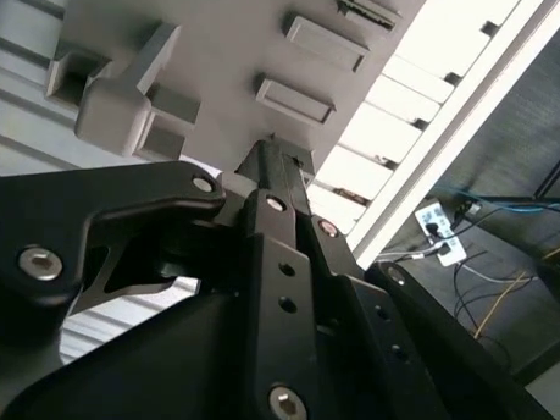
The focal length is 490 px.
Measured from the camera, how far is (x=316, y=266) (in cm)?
11.8

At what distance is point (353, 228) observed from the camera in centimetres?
43.5

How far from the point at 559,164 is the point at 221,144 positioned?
1187mm

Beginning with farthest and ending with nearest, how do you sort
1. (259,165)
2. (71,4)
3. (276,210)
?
(71,4)
(259,165)
(276,210)

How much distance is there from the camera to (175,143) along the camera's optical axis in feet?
1.172

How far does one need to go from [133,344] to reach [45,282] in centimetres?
1.6

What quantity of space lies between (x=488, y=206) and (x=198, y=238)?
1.394 meters

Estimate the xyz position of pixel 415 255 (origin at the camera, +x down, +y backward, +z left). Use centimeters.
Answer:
(13.7, -150.4, -40.6)

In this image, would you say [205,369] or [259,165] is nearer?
[205,369]

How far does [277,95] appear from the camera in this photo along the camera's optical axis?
345 mm

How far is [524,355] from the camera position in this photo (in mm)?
1740

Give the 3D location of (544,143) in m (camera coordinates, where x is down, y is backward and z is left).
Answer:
(-0.177, -1.329, -0.697)

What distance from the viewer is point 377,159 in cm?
39.8

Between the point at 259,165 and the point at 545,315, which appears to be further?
the point at 545,315

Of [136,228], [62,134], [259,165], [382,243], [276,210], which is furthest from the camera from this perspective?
[382,243]

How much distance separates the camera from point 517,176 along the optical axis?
1.379 m

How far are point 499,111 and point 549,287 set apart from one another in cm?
53.4

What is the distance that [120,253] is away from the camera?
101 millimetres

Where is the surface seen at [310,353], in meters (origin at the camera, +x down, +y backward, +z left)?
(0.023, -0.079, -0.005)

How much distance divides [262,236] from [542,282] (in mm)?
1662

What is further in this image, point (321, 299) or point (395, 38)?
point (395, 38)

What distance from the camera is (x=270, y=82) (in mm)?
339

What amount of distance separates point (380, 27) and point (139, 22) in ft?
0.527
